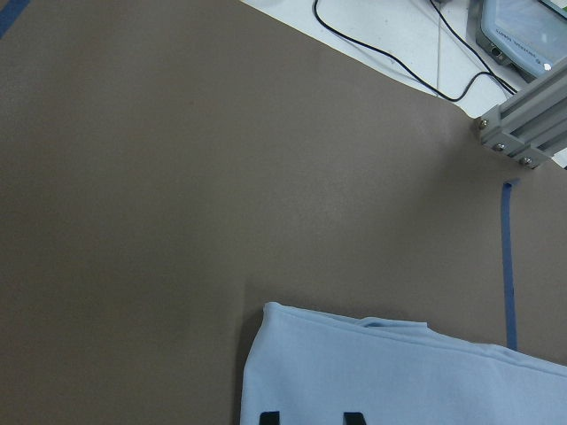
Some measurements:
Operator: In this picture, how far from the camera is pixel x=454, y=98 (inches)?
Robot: 22.7 inches
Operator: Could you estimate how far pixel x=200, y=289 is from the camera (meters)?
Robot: 0.233 meters
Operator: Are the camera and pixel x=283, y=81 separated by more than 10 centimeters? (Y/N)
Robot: Y
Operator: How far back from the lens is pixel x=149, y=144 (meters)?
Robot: 0.254 meters
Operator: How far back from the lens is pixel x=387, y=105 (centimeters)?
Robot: 35.4 centimeters
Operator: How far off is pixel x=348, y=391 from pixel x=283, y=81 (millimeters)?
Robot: 223 millimeters
